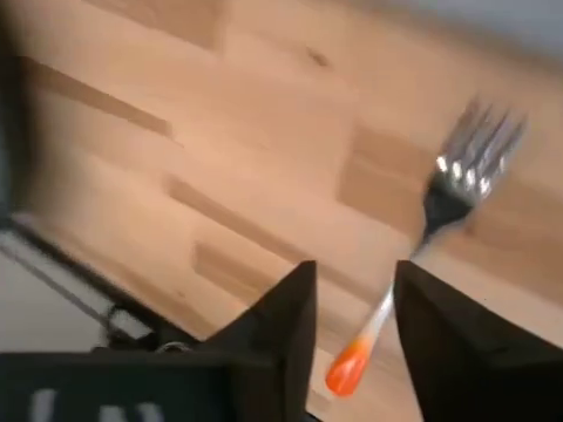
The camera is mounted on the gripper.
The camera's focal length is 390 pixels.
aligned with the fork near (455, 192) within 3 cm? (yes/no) No.
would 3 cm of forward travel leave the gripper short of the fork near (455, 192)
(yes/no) Yes.
